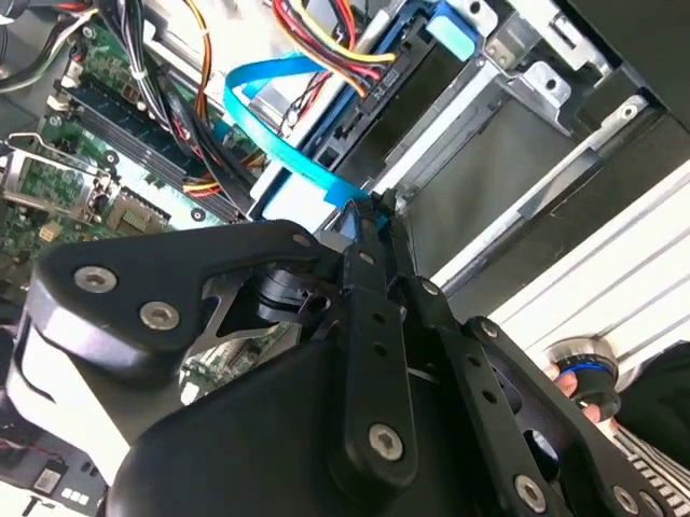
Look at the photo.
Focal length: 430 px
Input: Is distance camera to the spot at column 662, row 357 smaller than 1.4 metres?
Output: yes
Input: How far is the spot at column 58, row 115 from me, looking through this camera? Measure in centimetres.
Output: around 30.5 centimetres
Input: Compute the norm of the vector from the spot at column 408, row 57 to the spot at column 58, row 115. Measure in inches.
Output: around 11.1 inches
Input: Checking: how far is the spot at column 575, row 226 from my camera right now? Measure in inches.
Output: around 5.9 inches
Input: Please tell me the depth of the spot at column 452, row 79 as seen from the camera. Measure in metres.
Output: around 0.149 metres
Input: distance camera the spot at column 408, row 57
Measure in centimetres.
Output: around 13.9 centimetres
